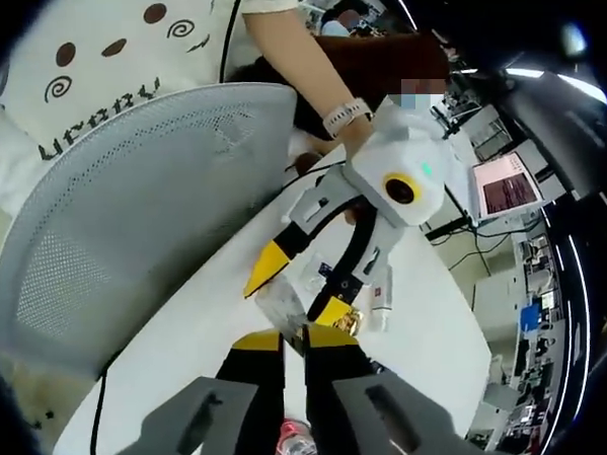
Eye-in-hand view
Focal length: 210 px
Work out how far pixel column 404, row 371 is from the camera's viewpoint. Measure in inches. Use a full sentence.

Pixel column 404, row 371 is at a depth of 12.9 inches.

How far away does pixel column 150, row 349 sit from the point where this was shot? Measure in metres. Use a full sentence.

Seen from the camera, pixel column 150, row 349 lies at a depth of 0.176 metres.

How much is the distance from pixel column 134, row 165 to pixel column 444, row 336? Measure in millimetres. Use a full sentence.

The actual distance between pixel column 134, row 165 and pixel column 444, row 336 is close to 696 millimetres.

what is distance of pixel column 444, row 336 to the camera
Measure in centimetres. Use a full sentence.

Pixel column 444, row 336 appears at a camera distance of 42.6 centimetres.

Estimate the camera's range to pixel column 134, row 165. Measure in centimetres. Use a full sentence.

The depth of pixel column 134, row 165 is 14.5 centimetres.

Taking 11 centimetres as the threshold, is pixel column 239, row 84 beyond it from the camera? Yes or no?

Yes

